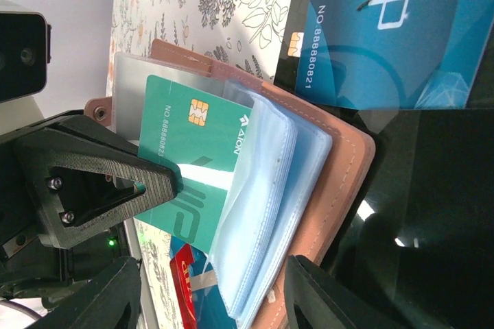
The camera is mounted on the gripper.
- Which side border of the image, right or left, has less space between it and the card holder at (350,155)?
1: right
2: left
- 1
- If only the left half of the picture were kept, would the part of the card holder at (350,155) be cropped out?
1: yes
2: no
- 1
